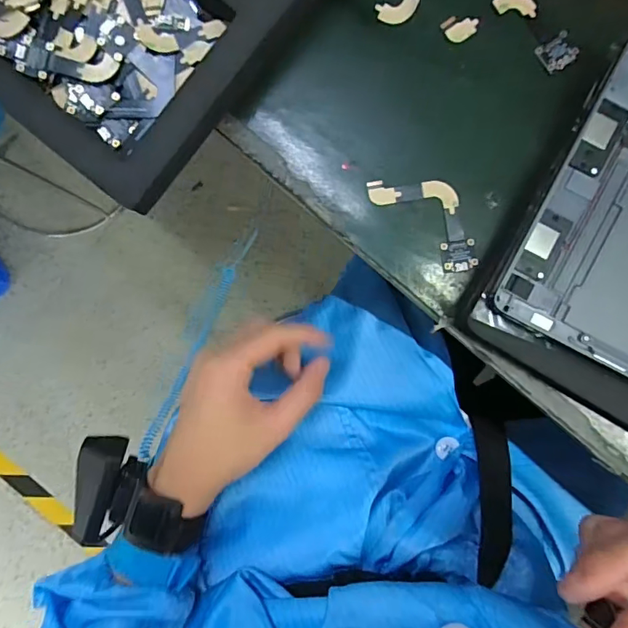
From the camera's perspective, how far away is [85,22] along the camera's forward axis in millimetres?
271

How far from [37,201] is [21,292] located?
0.195 metres

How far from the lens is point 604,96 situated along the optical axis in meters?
0.261

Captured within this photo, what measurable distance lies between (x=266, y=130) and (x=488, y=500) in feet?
1.089

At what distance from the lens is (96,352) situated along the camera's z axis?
1015mm

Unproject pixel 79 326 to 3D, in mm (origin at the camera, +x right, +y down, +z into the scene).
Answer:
(-495, 25, 1009)

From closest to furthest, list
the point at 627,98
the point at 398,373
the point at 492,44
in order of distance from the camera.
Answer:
the point at 627,98, the point at 492,44, the point at 398,373

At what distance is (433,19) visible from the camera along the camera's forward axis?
28.7cm

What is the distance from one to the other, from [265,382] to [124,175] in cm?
17.4

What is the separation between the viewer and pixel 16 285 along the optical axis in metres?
1.020

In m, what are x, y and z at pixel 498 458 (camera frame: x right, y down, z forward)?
(0.157, 0.123, 0.406)

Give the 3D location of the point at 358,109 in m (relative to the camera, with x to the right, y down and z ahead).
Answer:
(0.028, -0.128, 0.300)

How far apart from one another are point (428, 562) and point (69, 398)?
0.893 metres

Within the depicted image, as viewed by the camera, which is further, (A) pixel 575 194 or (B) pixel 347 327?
(B) pixel 347 327

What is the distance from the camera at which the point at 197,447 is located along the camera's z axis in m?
0.314

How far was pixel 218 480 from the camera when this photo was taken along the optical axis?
31.7cm

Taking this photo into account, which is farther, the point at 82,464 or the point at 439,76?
the point at 82,464

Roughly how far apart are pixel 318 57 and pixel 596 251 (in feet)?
0.659

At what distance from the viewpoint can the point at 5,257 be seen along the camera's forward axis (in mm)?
1020

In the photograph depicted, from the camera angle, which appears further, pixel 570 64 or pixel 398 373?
pixel 398 373

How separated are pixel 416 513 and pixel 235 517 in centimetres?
13.4

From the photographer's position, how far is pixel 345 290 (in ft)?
1.414

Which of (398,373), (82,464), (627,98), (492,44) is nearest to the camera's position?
(627,98)
